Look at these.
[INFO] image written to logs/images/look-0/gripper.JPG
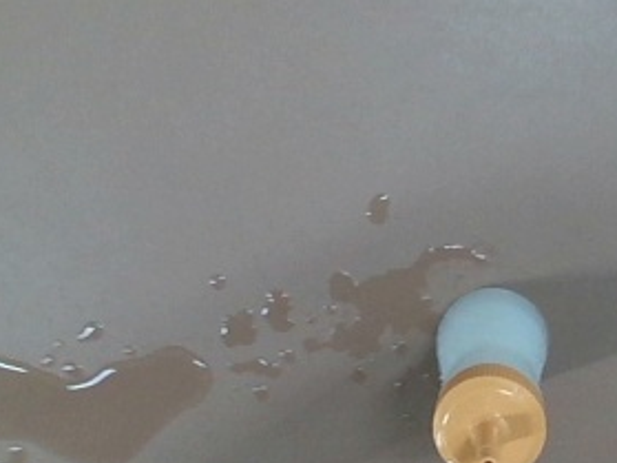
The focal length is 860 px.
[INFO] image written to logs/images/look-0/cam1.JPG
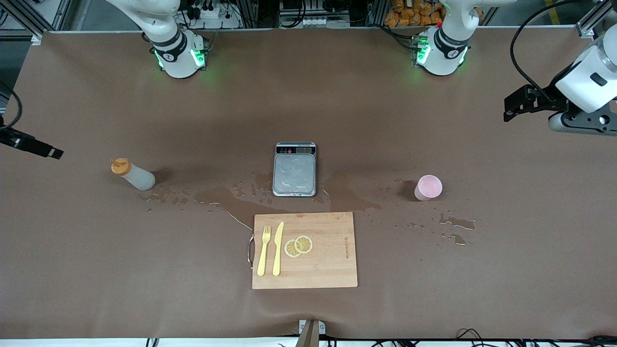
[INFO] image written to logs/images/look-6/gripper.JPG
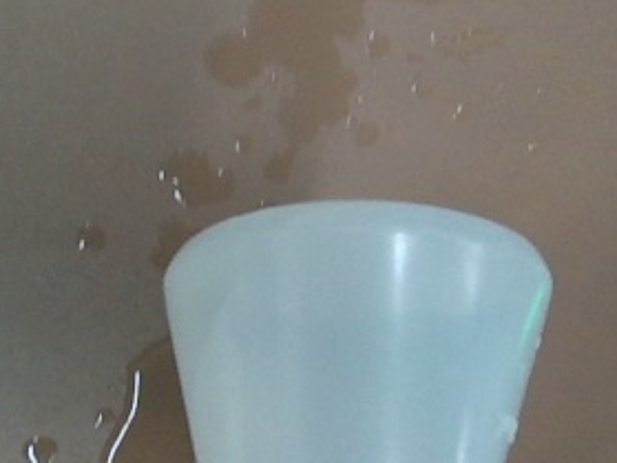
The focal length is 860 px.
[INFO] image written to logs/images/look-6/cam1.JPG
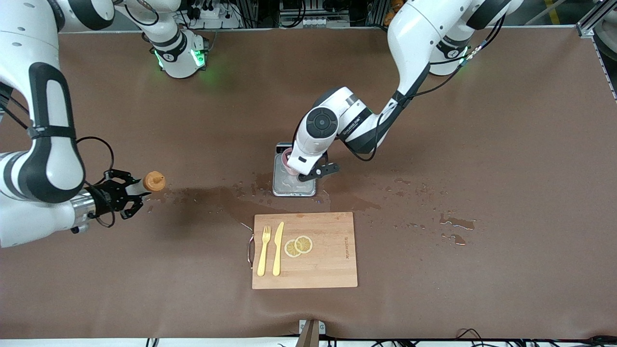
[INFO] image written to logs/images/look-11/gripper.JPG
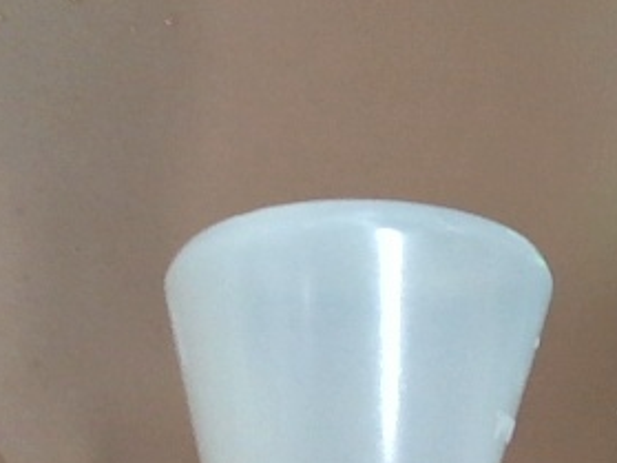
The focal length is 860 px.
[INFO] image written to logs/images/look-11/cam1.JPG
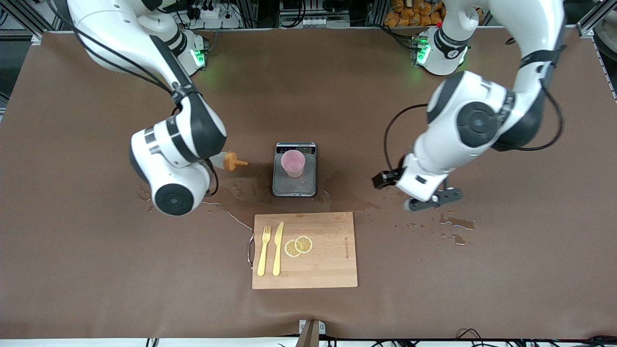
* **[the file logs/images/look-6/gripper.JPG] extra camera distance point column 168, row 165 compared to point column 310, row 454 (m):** 0.203
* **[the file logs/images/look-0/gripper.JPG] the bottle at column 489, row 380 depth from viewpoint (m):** 0.385
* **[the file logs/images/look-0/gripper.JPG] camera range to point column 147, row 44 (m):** 0.559
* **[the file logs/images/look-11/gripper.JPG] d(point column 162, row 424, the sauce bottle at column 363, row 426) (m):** 0.252
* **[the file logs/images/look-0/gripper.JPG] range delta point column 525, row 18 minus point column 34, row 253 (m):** -0.092
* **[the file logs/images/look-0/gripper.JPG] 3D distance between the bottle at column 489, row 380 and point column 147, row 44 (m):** 0.310
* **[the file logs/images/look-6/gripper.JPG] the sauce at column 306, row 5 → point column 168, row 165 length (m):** 0.075
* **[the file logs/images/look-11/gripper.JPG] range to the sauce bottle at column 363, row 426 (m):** 0.122
